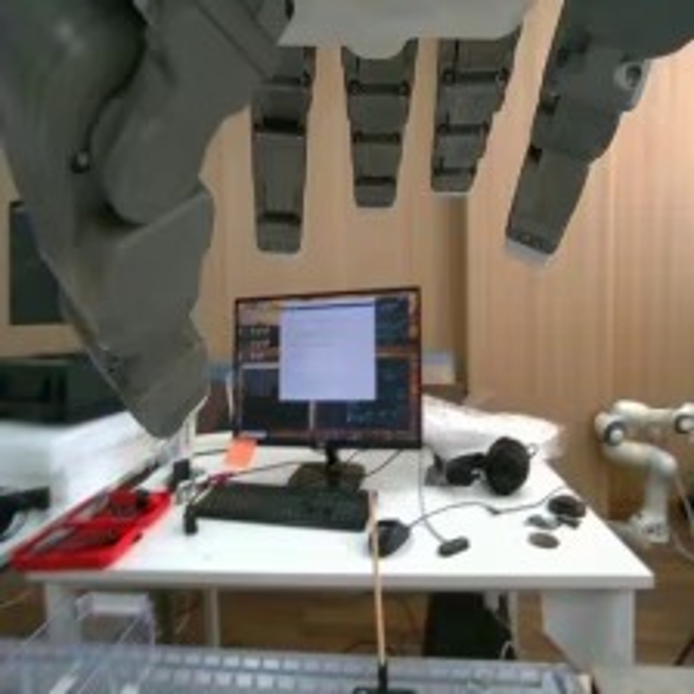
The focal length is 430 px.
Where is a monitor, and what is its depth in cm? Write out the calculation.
Position in the image: (326, 373)
Edge pixels: (237, 387), (419, 387)
Apparent span = 419 − 237 = 182 px
True span ≈ 51.9 cm
Depth = focal length × true span / apparent span = 430 × 51.9 / 182 = 122.6 cm
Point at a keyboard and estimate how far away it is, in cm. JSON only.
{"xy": [280, 506], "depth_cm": 100.4}
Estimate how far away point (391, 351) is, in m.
1.118
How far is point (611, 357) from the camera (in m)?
2.541
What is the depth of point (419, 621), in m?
1.824
